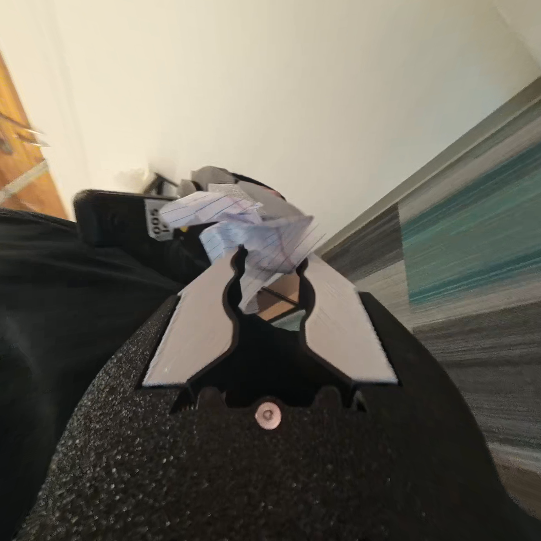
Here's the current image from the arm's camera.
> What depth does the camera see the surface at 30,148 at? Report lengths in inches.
About 85.3in from the camera.
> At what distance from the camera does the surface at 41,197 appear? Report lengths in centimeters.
I'd say 280.6cm.
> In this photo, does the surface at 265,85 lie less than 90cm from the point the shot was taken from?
no
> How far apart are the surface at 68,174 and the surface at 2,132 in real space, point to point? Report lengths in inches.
The distance is about 20.6in.
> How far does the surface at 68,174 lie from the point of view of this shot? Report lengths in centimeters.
The camera is 236.8cm from the surface at 68,174.
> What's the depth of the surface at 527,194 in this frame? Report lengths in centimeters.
About 97.8cm from the camera.
